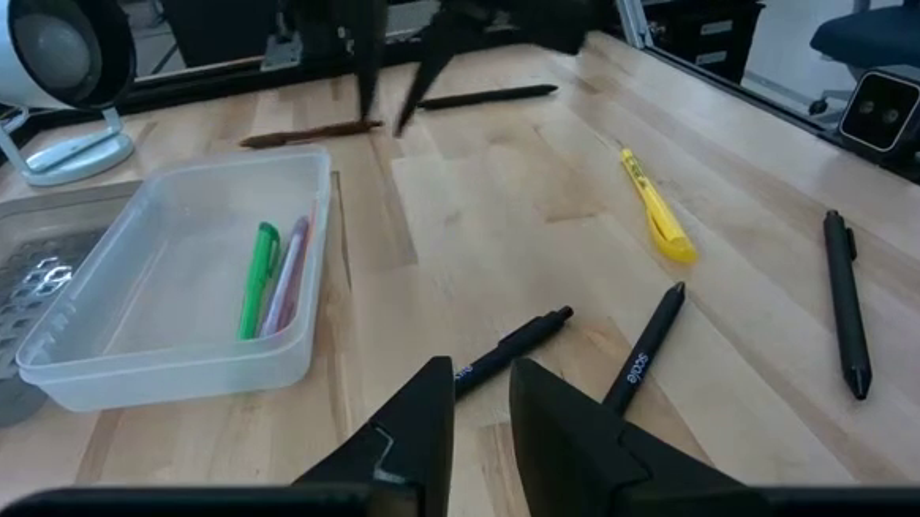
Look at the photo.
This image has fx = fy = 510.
Relative to the yellow marker located at (674,244), is the gripper on the left side?
a. Yes
b. No
=> a
which direction does the black pen located at (838,236) need to be dragged to reach the lilac pen located at (280,302), right or left?
a. left
b. right
=> a
The green pen located at (266,242) left or right of gripper?
a. right
b. left
=> b
If the gripper were moved 10 cm forward, would its fingertips stop short of the green pen located at (266,242)?
a. Yes
b. No
=> a
